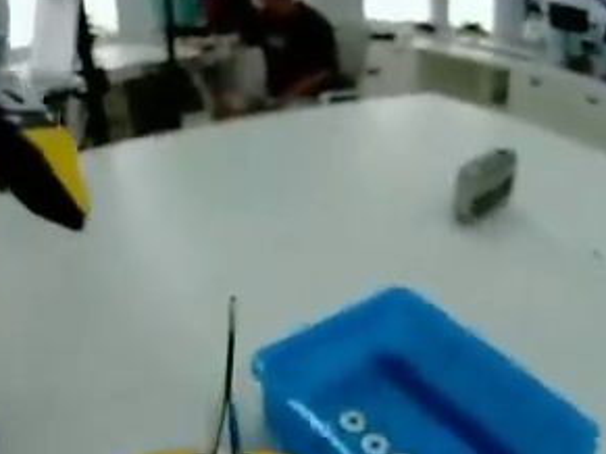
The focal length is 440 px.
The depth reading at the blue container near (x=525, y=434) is 0.214 metres.
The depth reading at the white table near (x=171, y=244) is 0.429 metres.
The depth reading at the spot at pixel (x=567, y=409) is 0.195 metres.
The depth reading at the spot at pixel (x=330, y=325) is 0.255 metres.
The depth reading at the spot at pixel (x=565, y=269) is 0.417 metres.
